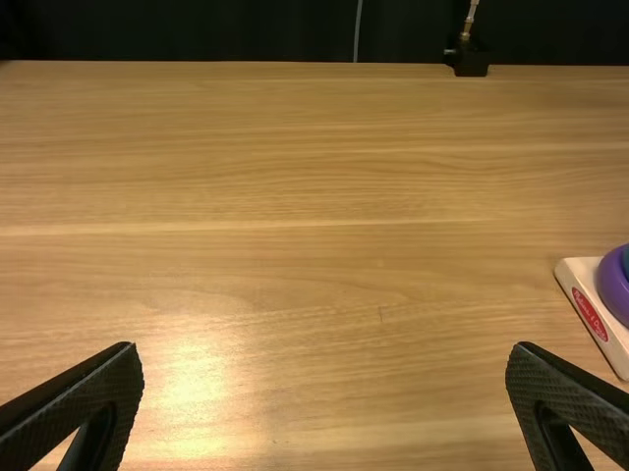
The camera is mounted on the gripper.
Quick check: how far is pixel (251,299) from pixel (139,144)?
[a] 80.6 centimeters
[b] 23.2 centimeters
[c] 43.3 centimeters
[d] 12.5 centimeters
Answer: [b]
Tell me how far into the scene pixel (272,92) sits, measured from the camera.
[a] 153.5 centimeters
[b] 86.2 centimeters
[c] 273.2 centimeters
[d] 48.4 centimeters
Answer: [d]
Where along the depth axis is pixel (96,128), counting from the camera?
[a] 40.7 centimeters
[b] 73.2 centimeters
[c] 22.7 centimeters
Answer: [a]
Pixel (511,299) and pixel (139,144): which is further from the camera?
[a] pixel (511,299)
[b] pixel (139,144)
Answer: [b]
